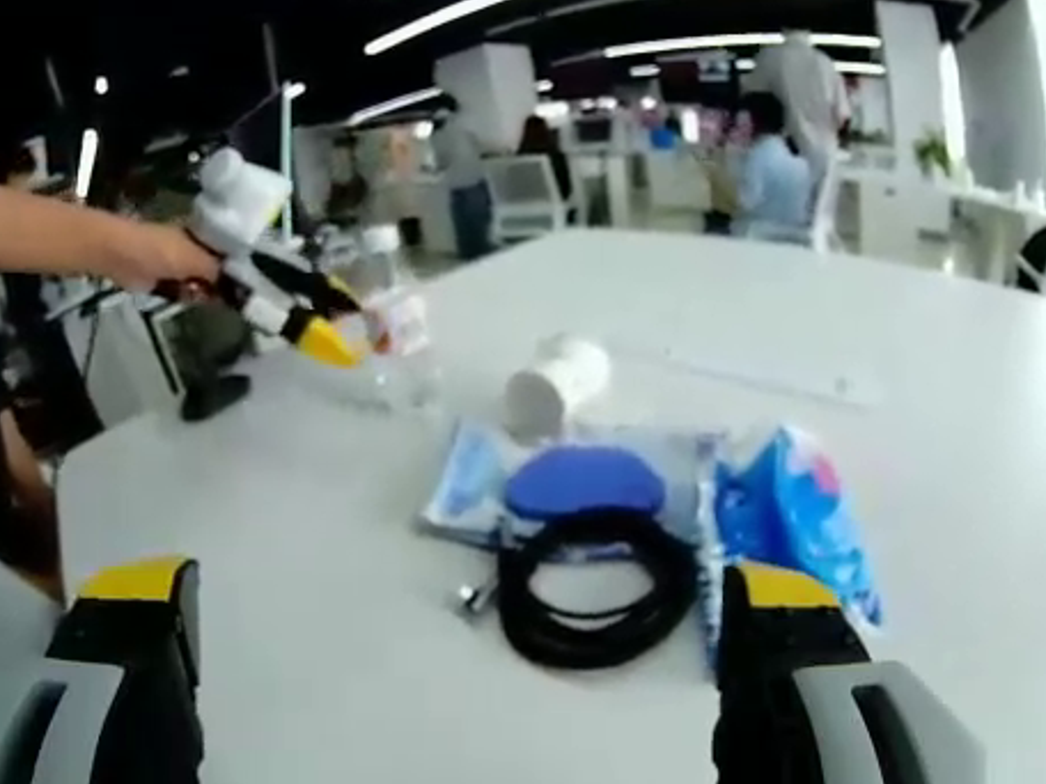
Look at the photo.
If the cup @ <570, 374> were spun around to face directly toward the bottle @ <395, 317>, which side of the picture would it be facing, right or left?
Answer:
left
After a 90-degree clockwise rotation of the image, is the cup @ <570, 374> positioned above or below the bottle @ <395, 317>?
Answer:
below
